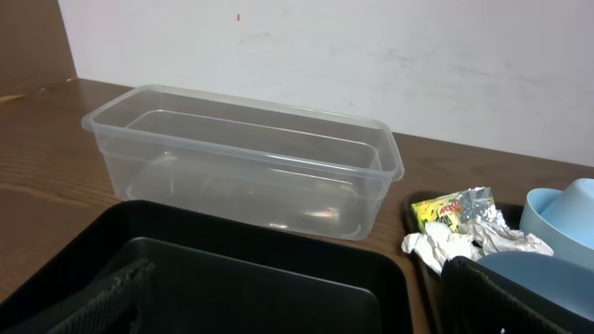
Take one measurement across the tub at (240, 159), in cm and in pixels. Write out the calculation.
True size ~ 29.2 cm
Opposite edges: (94, 133), (390, 185)
Apparent size = sqrt((390 - 94)**2 + (185 - 133)**2) = 301 px
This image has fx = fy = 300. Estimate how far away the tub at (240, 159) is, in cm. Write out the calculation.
Depth = focal length * true size / apparent size = 300 * 29.2 / 301 = 29.1 cm
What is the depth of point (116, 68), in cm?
60.2
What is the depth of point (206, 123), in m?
0.41
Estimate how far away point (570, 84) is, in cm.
52.4
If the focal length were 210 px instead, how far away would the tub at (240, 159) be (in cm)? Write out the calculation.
Depth = focal length * true size / apparent size = 210 * 29.2 / 301 = 20.4 cm
